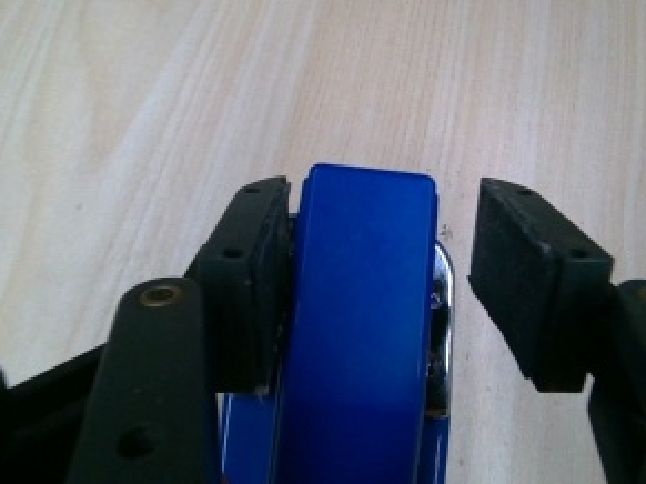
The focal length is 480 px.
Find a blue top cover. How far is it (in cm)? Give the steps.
Pixel: (351, 394)
Endpoints: (293, 322), (428, 334)
Size in the image = sqrt((428 - 293)**2 + (334 - 322)**2) = 136 px
True size ~ 2.3 cm
Depth = focal length * true size / size in the image = 480 * 2.3 / 136 = 8.1 cm
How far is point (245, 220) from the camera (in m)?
0.082
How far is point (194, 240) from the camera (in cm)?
14.1
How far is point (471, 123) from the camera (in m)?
0.158
